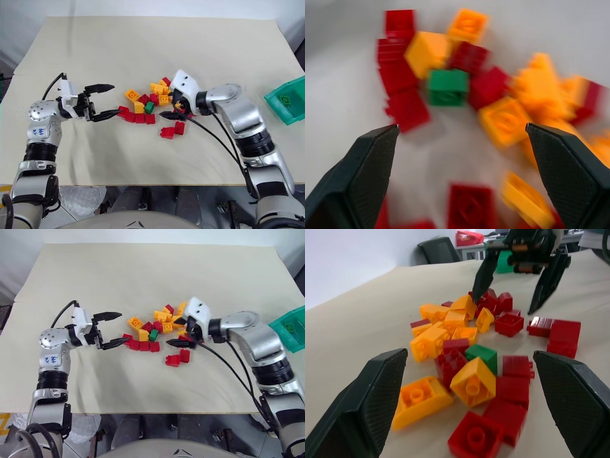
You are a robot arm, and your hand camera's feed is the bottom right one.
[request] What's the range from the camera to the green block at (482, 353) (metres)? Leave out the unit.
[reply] 0.20
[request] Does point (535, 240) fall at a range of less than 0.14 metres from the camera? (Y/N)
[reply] N.
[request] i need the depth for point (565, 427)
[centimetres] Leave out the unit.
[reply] 7
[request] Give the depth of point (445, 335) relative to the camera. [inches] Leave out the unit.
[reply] 10
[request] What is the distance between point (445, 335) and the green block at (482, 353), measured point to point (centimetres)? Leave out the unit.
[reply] 7
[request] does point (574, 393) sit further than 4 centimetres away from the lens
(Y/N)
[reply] Y.
